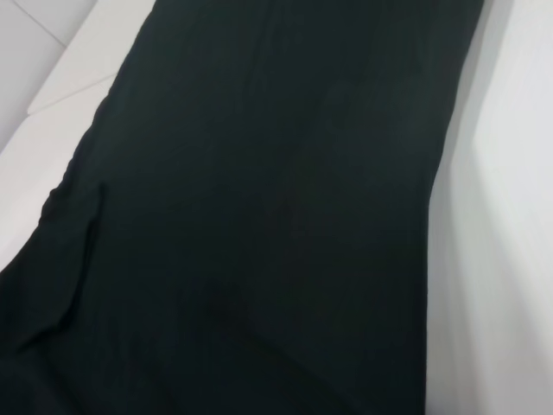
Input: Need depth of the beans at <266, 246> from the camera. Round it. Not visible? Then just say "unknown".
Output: unknown
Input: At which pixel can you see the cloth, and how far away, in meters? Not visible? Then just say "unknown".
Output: <259, 216>, 0.36m
